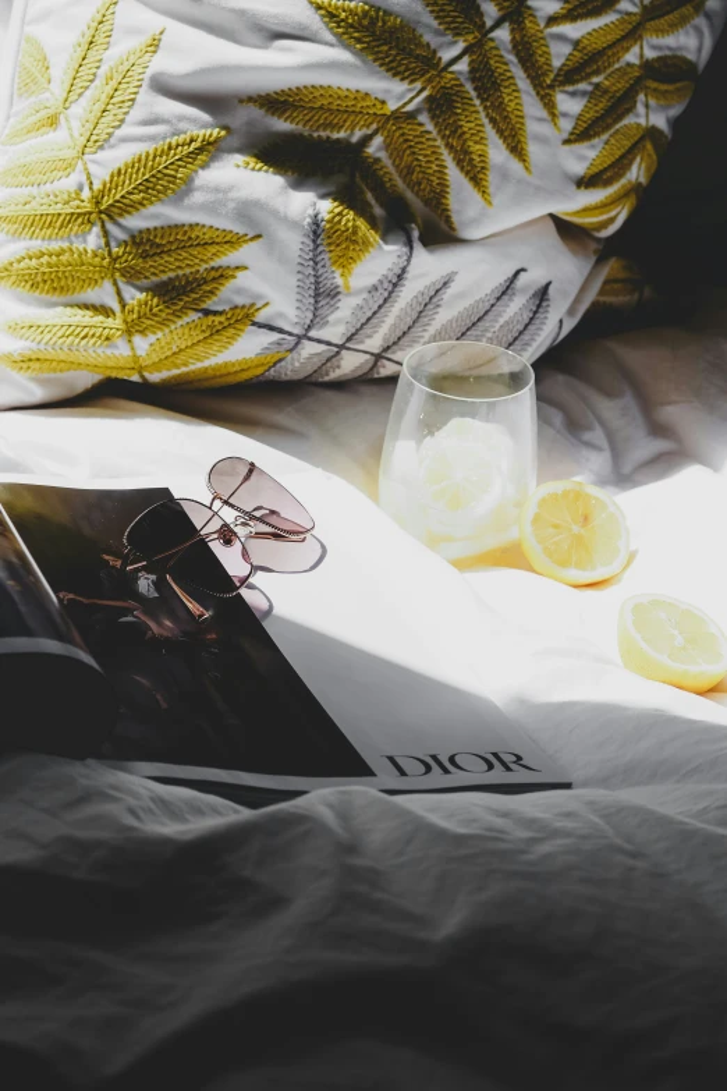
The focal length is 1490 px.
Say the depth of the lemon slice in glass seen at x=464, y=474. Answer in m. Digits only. 0.805
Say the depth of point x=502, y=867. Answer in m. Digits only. 0.517
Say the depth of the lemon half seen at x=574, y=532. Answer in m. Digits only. 0.807
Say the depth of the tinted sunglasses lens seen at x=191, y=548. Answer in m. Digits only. 0.732
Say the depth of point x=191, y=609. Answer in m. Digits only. 0.694
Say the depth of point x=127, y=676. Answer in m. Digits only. 0.645
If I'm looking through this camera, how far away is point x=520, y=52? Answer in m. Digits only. 0.832
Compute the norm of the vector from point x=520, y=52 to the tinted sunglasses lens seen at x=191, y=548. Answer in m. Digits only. 0.341
